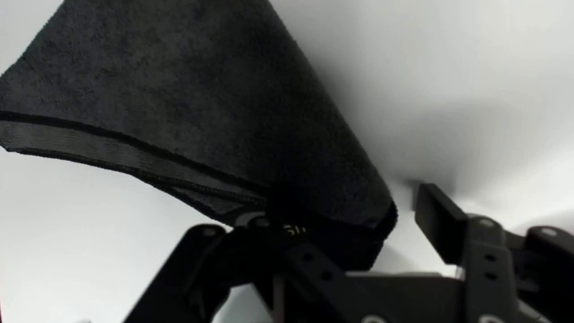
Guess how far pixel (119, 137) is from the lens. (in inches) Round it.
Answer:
That's 8 inches.
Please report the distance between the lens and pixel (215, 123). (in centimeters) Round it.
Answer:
18 centimeters from the camera.
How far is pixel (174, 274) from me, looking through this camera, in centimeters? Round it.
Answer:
It's roughly 9 centimeters from the lens.
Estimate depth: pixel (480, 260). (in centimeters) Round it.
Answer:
Pixel (480, 260) sits about 9 centimeters away.
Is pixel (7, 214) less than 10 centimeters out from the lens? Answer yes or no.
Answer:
no
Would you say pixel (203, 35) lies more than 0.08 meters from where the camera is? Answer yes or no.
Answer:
yes
